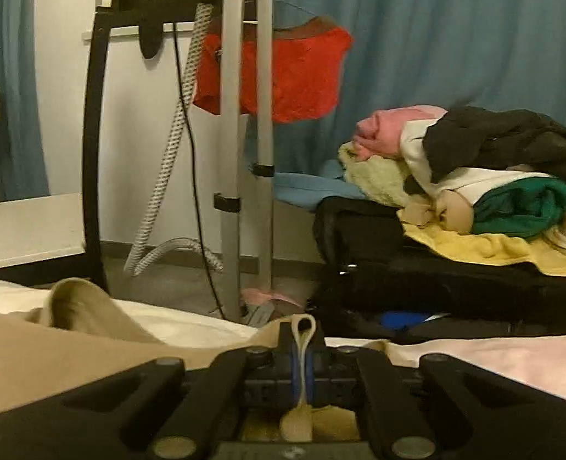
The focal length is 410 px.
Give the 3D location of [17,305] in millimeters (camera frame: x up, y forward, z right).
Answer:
(-63, 288, -225)

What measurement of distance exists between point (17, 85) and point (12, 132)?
17.5cm

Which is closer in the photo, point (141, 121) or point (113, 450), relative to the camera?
point (113, 450)

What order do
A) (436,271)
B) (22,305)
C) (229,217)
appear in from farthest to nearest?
(229,217), (436,271), (22,305)

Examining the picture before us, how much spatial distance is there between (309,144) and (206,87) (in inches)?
17.48

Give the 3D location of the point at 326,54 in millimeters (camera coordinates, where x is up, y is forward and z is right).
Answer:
(351, 760, 85)

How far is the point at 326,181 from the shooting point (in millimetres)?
1009

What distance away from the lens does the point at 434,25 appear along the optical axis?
1006 mm

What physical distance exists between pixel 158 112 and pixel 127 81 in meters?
0.159

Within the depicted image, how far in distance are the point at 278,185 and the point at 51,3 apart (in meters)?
1.104

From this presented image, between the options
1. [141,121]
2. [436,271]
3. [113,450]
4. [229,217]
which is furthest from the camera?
[141,121]

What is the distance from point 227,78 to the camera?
0.650 m

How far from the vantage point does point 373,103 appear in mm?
1112

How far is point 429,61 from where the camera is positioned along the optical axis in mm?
1049

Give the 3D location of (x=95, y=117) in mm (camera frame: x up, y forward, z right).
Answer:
(222, 726, -371)

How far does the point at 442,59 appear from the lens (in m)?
1.030

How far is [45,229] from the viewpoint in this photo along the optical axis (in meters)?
0.933

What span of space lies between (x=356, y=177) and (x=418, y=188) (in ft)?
0.532

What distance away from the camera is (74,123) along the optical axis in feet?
4.332

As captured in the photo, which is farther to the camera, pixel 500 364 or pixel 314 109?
pixel 314 109

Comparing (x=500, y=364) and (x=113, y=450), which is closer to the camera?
(x=113, y=450)

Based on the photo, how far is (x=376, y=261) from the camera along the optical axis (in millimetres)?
724

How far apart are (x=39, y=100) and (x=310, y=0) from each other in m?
1.048
